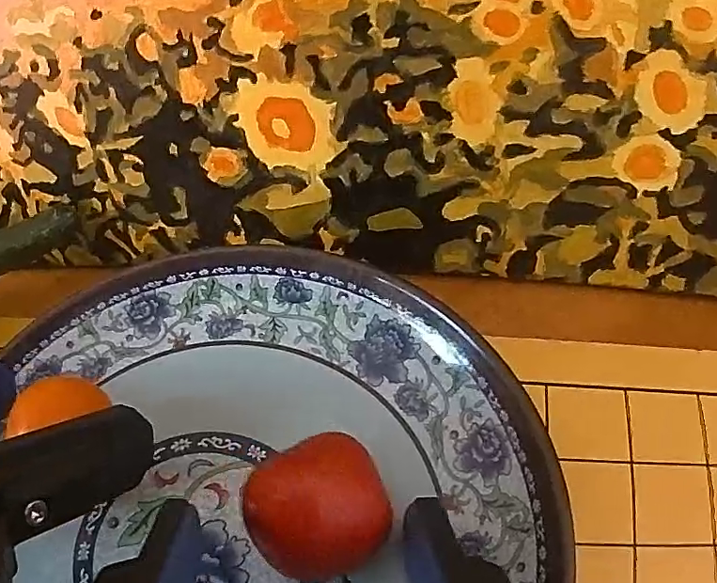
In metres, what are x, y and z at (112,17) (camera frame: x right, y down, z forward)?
(-0.065, -0.077, 0.136)

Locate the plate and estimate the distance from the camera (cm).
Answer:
(492, 392), 13.3 cm

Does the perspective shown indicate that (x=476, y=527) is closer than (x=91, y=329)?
Yes

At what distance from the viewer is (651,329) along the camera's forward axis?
16.6 cm

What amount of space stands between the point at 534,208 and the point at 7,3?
0.166 metres

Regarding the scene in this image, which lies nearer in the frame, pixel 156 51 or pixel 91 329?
pixel 156 51

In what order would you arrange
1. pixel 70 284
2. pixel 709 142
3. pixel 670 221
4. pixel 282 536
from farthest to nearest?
1. pixel 70 284
2. pixel 670 221
3. pixel 709 142
4. pixel 282 536

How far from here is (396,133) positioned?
153mm

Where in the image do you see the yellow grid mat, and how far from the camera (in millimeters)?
[680,486], 128 millimeters

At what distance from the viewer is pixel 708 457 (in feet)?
0.434

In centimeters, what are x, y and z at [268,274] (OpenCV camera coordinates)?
(-2.6, -0.5, 16.7)

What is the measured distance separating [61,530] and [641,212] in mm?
186

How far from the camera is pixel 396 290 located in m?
0.154

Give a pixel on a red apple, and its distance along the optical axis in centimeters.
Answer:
[319,505], 11.0 centimeters

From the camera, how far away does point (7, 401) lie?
5.60 inches

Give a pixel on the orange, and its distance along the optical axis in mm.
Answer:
(55, 403), 126 mm

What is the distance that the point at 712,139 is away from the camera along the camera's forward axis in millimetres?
133

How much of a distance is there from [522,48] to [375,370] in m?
0.091

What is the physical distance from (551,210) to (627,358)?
4.8cm

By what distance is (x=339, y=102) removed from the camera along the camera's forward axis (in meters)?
0.149

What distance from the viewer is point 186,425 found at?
15.0 centimetres
